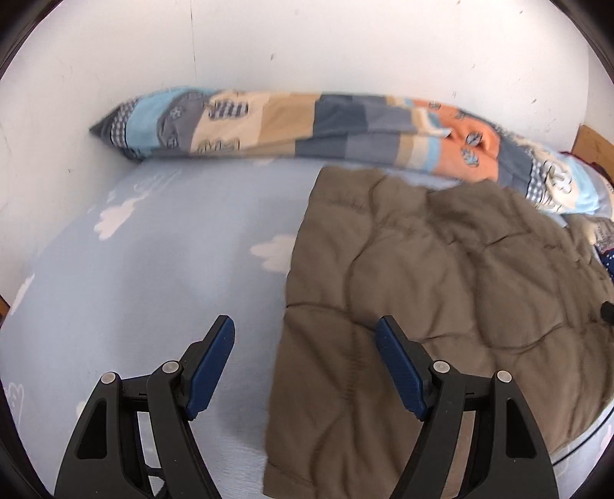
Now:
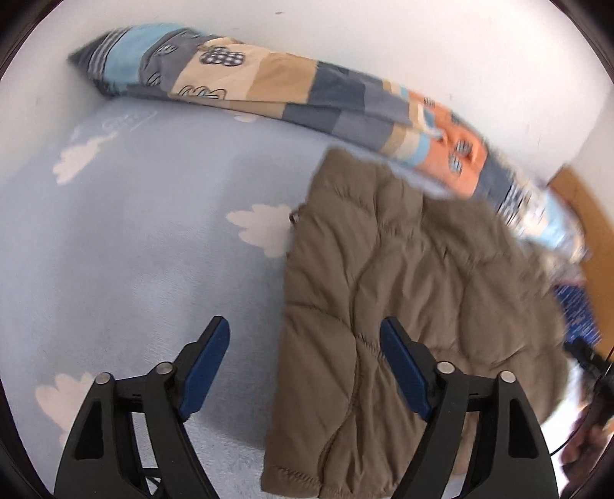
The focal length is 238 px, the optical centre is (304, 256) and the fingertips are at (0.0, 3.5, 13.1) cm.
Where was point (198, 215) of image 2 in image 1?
[225, 253]
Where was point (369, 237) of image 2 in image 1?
[363, 232]
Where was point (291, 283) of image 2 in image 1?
[289, 289]
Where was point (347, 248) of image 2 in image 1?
[339, 245]
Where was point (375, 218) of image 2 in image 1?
[370, 216]
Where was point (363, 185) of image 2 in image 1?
[356, 189]
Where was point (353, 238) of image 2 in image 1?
[346, 235]
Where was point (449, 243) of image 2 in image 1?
[456, 230]
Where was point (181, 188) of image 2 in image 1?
[210, 232]
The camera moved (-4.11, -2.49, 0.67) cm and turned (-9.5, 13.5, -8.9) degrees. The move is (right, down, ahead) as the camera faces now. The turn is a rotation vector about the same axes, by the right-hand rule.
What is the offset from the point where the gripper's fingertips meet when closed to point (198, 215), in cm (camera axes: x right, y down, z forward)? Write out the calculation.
In image 1: (225, 253)
Lens distortion: too large to triangulate
Estimated depth ≈ 25.6 cm
Right of the camera ≈ -12.4 cm
Down from the camera ≈ -4.8 cm
Offset = (right, down, depth) - fingertips = (-12.4, -4.8, 25.6) - (0.0, 3.5, 13.1) = (-12.4, -8.3, 12.5) cm
Between the fingers? no
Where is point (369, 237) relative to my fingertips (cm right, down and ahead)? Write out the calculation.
In image 1: (363, 232)
Lens distortion: small
Without the rotation = (363, 232) rotated by (9.5, -13.5, 8.9) degrees = (313, 198)
Shift in x = 313 - 369 = -56 px
Pixels from centre = 313 - 304 = 9 px
Depth = (focal length × move right - pixels from centre × move ahead) / shift = (238 × (-4.11) - 9 × 0.67) / (-56) = (-978.18 - 6.03) / (-56) = -984.21 / (-56) = 17.6 cm
Right of the camera ≈ 5.0 cm
Down from the camera ≈ -1.5 cm
Offset = (right, down, depth) - fingertips = (5.0, -1.5, 17.6) - (0.0, 3.5, 13.1) = (5.0, -5.0, 4.5) cm
Between the fingers? no
